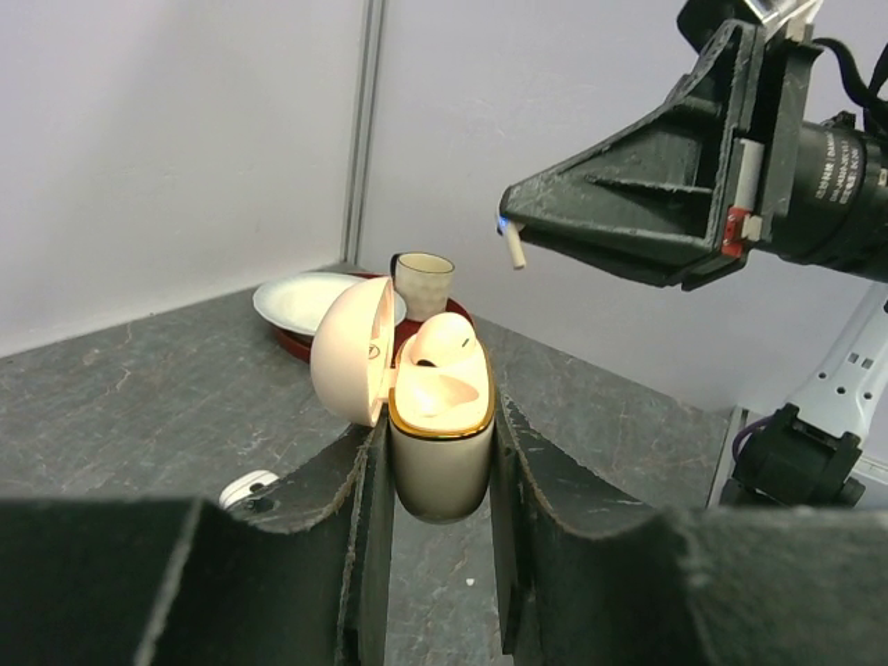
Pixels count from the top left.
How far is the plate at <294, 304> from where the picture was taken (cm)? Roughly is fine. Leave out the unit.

77

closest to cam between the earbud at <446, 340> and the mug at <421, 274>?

earbud

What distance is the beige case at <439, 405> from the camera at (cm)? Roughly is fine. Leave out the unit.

12

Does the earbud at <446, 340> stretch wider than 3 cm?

no

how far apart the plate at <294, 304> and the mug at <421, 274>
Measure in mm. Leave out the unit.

186

